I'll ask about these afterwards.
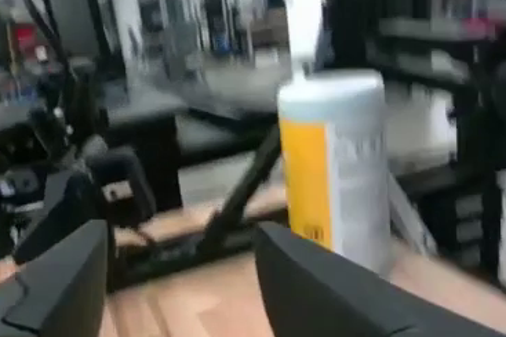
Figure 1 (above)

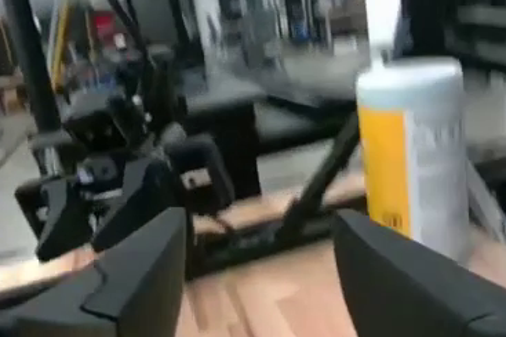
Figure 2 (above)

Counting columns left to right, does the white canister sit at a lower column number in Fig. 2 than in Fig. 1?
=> No
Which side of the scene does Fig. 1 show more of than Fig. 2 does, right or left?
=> Right
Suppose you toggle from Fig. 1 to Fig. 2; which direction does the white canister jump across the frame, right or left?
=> Right
